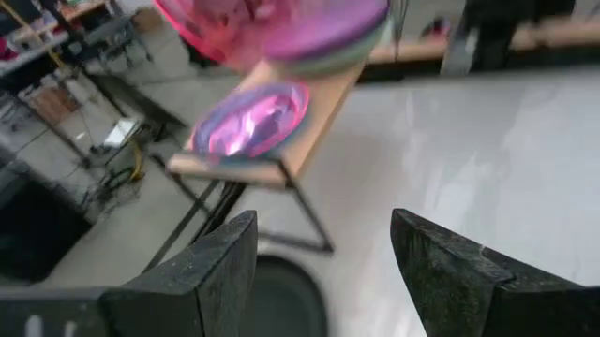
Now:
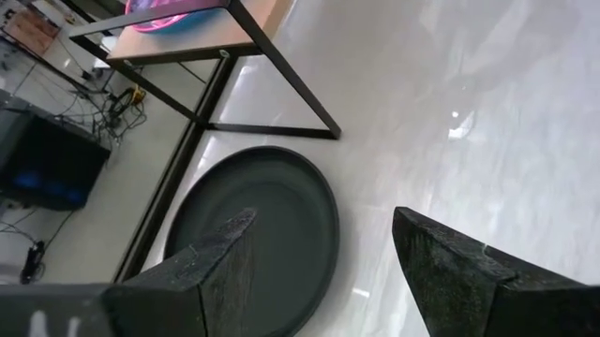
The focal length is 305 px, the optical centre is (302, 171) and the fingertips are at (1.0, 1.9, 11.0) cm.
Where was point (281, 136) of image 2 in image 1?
[280, 245]
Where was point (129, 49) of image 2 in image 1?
[187, 167]
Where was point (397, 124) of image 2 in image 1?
[381, 246]
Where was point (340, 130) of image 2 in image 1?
[335, 247]
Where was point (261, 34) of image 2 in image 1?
[295, 178]
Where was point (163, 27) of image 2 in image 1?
[220, 158]
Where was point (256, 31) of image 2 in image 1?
[293, 176]
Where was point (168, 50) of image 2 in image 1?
[217, 172]
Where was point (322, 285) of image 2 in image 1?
out of view
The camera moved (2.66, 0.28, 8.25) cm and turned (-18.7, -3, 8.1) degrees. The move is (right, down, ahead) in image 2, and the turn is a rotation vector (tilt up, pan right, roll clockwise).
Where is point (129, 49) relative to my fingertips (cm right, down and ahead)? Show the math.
Match in image 1: (187, 167)
Lens distortion: small
With the camera's turn undone = (187, 167) rotated by (18.7, 3, -8.1) degrees = (193, 81)
Disparity in x = 193 - 129 = 64 px
Pixels from centre = 193 - 302 = -109 px
Depth = (focal length * move right - pixels from centre * move ahead) / disparity = (305 * 2.66 - (-109) * 8.25) / 64 = (811.3 - (-899.25)) / 64 = 1710.55 / 64 = 26.7 cm
Right of the camera: about -15.3 cm
Down from the camera: about -10.9 cm
From the fingertips = (right, down, depth) - fingertips = (-15.3, -10.9, 26.7) - (1.0, 1.9, 11.0) = (-16.3, -12.8, 15.7) cm
Between the fingers? no
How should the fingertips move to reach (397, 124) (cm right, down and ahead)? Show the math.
Match in image 1: (381, 246)
Lens distortion: small
With the camera's turn undone = (381, 246) rotated by (18.7, 3, -8.1) degrees = (399, 133)
Disparity in y = 133 - 124 = 9 px, too small to triangulate
Estimated depth: about 29.0 cm
Right of the camera = (x - centre x) * depth / focal length = (397 - 302) * 29.0 / 305 = 9.0 cm
Down from the camera = (y - centre y) * depth / focal length = (124 - 171) * 29.0 / 305 = -4.5 cm
From the fingertips = (right, down, depth) - fingertips = (9.0, -4.5, 29.0) - (1.0, 1.9, 11.0) = (8.0, -6.4, 18.0) cm
Between the fingers? no
